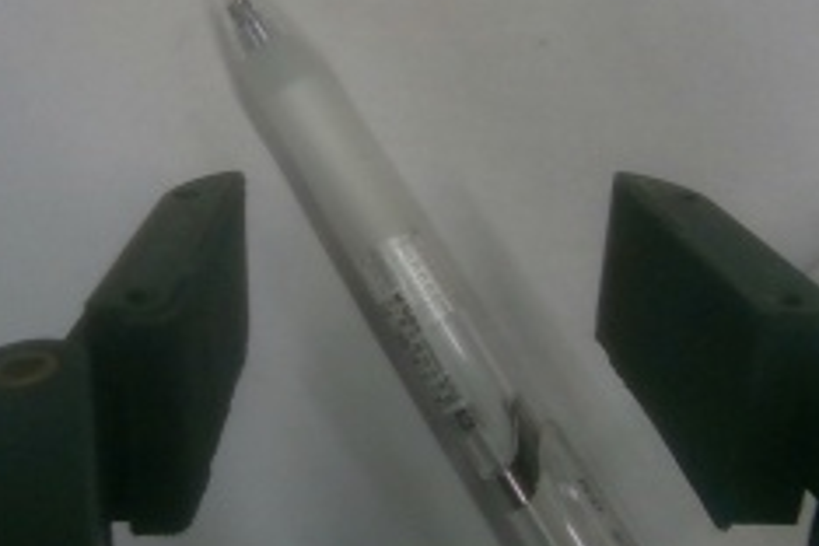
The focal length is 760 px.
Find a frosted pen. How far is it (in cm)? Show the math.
Pixel: (561, 533)
Endpoints: (376, 332), (461, 277)
Apparent span = sqrt((461 - 376)**2 + (332 - 277)**2) = 101 px
Actual span ~ 1.7 cm
Distance from the camera = focal length * actual span / apparent span = 760 * 1.7 / 101 = 12.8 cm
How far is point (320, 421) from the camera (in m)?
0.122
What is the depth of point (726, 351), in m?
0.073
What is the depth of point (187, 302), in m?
0.071
